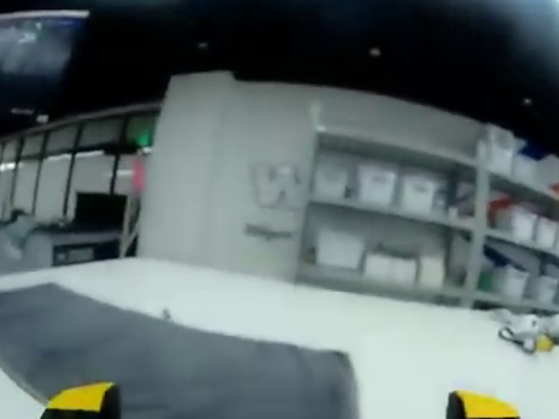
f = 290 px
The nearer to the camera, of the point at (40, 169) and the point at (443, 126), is the point at (443, 126).
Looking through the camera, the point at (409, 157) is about 2.47 metres away.
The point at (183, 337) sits 0.43 metres from the camera.
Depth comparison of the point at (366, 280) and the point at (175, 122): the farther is the point at (175, 122).
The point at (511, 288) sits 2.06 metres from the camera.
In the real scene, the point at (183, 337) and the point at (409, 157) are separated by 2.55 metres, point to point.
